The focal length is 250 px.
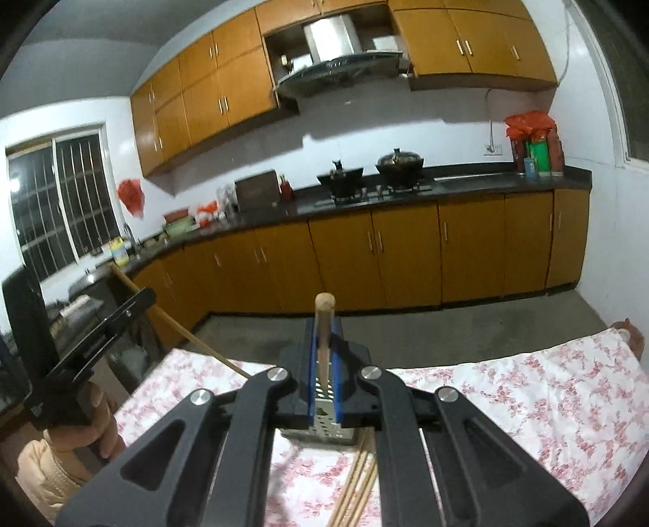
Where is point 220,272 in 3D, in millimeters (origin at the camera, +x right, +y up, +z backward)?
(-797, -64, -1838)

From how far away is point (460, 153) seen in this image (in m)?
1.520

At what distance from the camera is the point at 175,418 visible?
0.172 ft

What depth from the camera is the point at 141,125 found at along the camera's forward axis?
168.9 cm

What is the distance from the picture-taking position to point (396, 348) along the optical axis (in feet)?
4.324

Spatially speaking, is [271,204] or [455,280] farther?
[271,204]

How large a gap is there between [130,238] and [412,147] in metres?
2.516

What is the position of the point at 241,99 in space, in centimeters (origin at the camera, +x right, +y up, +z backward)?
(-57.2, 116.8, -141.6)

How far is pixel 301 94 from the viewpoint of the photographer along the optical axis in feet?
5.094

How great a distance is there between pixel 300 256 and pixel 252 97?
1174 millimetres

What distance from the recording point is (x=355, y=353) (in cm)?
9.1

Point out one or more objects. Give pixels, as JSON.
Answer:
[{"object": "floral cloth", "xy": [527, 405]}]

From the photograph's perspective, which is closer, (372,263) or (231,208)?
(372,263)

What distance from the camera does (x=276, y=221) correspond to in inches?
60.23

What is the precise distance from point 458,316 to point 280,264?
122.3cm

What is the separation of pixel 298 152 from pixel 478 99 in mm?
1514

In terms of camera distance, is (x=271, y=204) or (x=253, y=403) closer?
(x=253, y=403)

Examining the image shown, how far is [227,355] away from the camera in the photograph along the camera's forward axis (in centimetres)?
157.8
